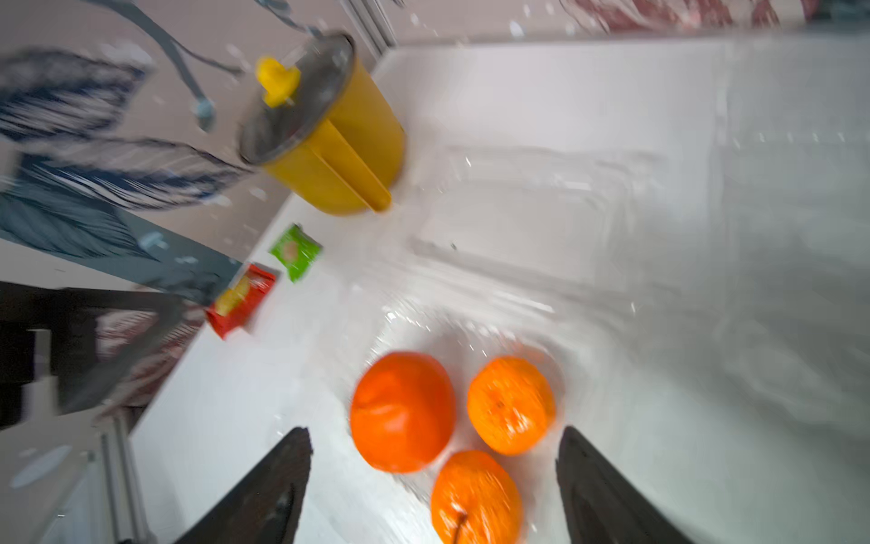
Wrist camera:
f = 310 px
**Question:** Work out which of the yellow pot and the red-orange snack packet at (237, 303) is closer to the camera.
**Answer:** Should be the yellow pot.

